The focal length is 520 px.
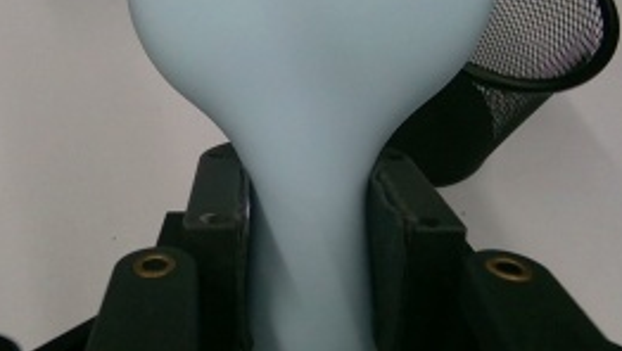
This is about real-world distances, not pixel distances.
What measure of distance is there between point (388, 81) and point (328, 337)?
4.4cm

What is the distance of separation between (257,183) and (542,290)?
0.046 m

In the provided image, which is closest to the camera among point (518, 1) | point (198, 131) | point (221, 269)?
point (221, 269)

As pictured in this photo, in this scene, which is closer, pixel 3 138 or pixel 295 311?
pixel 295 311

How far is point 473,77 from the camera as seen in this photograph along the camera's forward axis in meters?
0.191

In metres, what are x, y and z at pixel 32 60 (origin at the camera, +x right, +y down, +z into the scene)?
(-0.157, -0.065, 0.271)

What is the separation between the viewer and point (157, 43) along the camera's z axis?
8.5cm

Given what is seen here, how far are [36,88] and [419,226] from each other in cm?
25.6

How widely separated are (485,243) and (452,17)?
0.670ft

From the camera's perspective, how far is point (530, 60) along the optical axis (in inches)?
9.67

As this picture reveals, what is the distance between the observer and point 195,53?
0.279 feet

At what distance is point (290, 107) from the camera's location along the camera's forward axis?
89 mm

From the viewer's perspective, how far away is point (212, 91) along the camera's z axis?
0.088m

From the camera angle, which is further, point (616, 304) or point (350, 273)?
point (616, 304)

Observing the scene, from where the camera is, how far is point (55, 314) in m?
0.223

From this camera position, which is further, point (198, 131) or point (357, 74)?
point (198, 131)

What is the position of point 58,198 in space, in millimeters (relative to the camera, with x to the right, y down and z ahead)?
(-125, 12, 244)

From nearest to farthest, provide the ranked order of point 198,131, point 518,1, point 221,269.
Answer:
point 221,269, point 518,1, point 198,131

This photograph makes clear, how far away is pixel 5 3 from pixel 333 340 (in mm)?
299

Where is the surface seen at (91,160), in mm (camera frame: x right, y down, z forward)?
(-113, -8, 255)

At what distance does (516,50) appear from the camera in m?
0.251

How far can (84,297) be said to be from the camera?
0.228 meters
